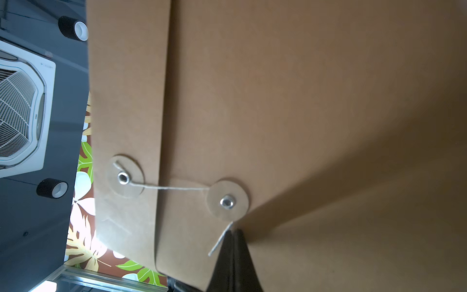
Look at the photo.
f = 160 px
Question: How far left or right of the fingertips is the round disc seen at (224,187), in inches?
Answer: About 0.2 inches left.

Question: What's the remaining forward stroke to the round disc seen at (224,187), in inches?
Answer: It's 0.2 inches.

